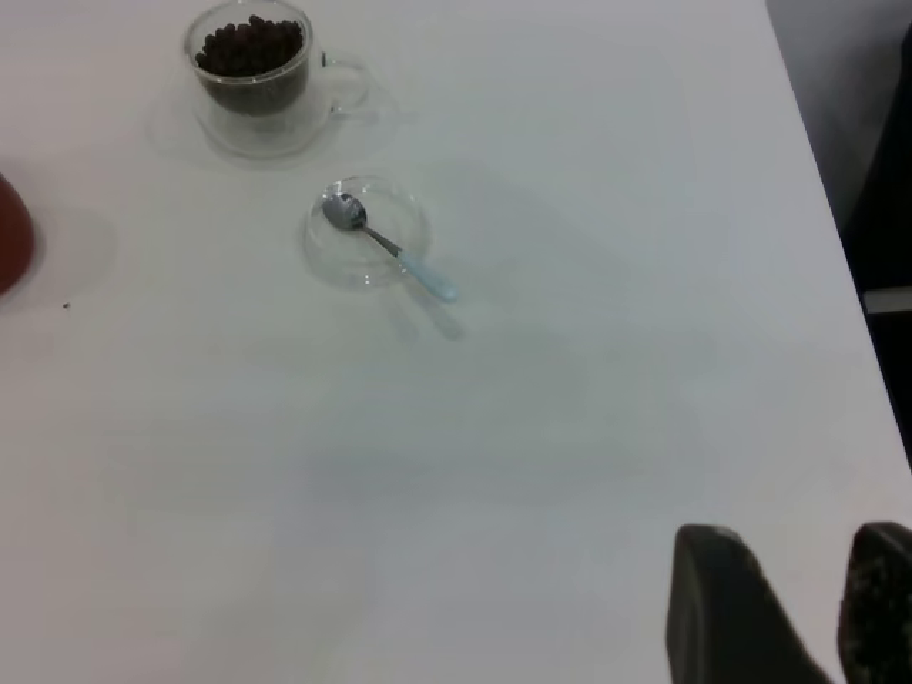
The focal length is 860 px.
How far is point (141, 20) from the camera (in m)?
0.695
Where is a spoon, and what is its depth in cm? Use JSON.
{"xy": [344, 210], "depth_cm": 58.9}
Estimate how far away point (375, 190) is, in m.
0.605
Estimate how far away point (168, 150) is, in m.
0.624
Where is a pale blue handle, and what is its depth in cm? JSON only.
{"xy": [438, 285], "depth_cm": 56.1}
